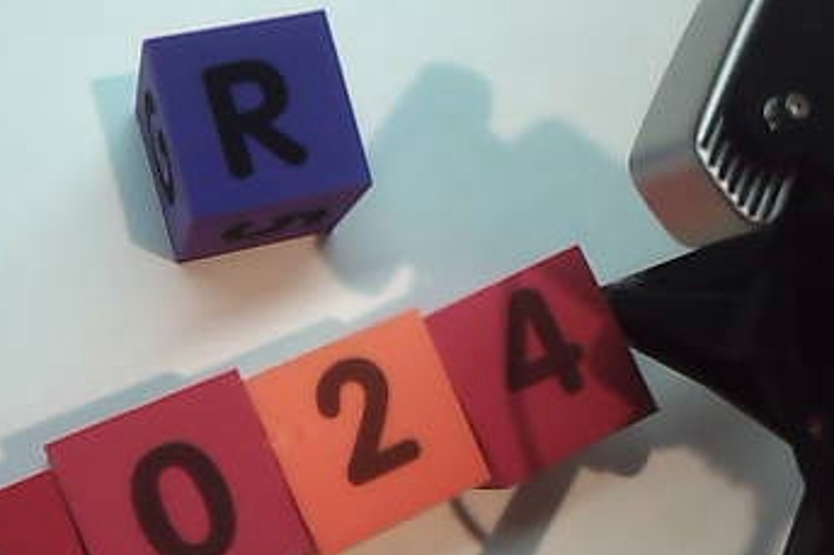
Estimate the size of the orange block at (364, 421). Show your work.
Real span: about 4.8 cm
Edge pixels: (332, 345), (405, 517)
Span in the image = sqrt((405 - 332)^2 + (517 - 345)^2) = 187 px
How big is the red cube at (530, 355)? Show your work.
Real span: about 4.9 cm
Edge pixels: (497, 284), (576, 451)
Span in the image = sqrt((576 - 497)^2 + (451 - 284)^2) = 185 px
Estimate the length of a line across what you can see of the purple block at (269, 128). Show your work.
Real span: about 5.8 cm
Edge pixels: (149, 153), (353, 111)
Span in the image = sqrt((353 - 149)^2 + (153 - 111)^2) = 208 px
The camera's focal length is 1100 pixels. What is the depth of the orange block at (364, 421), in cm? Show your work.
Depth = focal length * real span / span in the image = 1100 * 4.8 / 187 = 28.2 cm
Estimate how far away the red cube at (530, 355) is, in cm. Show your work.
Depth = focal length * real span / span in the image = 1100 * 4.9 / 185 = 29.1 cm
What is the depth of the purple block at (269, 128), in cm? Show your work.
Depth = focal length * real span / span in the image = 1100 * 5.8 / 208 = 30.7 cm
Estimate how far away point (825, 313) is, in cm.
24.4
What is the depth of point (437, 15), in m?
0.361
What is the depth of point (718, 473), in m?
0.358
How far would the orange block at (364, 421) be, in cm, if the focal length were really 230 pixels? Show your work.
Depth = focal length * real span / span in the image = 230 * 4.8 / 187 = 5.9 cm
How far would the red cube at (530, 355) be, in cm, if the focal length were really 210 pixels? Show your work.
Depth = focal length * real span / span in the image = 210 * 4.9 / 185 = 5.6 cm
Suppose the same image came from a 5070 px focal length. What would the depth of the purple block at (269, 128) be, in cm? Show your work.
Depth = focal length * real span / span in the image = 5070 * 5.8 / 208 = 141.4 cm
